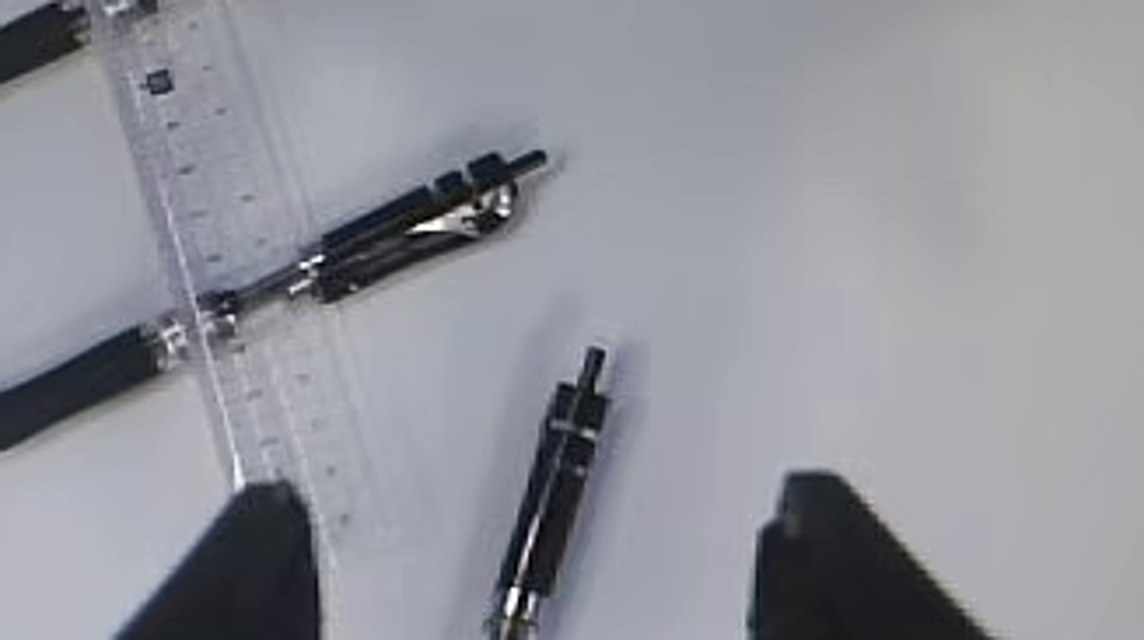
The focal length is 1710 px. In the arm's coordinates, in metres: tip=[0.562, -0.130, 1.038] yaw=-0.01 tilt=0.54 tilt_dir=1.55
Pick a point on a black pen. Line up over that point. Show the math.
Black pen: at (474, 201)
Going straight down, the gripper lands at: (499, 423)
Error right in the image ≈ -0.005 m
Error up in the image ≈ 0.048 m
Image right, in the arm's axes = (cos(yaw), sin(yaw)) = (cos(-0.01), sin(-0.01)) = (1.000, -0.010)
Image up, in the arm's axes = (-sin(yaw), cos(yaw)) = (0.010, 1.000)
Move = error right × image right + error up × image up = -0.005 × (1.000, -0.010) + 0.048 × (0.010, 1.000) = (-0.005, 0.048) m
New position = tip + move = (0.562, -0.130) + (-0.005, 0.048) = (0.557, -0.082) m
Distance to move = √((-0.005)² + 0.048²) = 0.048 m
Lined up before moving (within 0.02 m)? 0.048 ≥ 0.02, so no
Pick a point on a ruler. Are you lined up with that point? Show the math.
Ruler: at (225, 201)
Going straight down, the gripper lands at: (499, 423)
Error right in the image ≈ -0.060 m
Error up in the image ≈ 0.048 m
Image right, in the arm's axes = (cos(yaw), sin(yaw)) = (cos(-0.01), sin(-0.01)) = (1.000, -0.010)
Image up, in the arm's axes = (-sin(yaw), cos(yaw)) = (0.010, 1.000)
Move = error right × image right + error up × image up = -0.060 × (1.000, -0.010) + 0.048 × (0.010, 1.000) = (-0.060, 0.049) m
New position = tip + move = (0.562, -0.130) + (-0.060, 0.049) = (0.502, -0.081) m
Distance to move = √((-0.060)² + 0.049²) = 0.077 m
Lined up (within 0.02 m)? 0.077 ≥ 0.02, so no
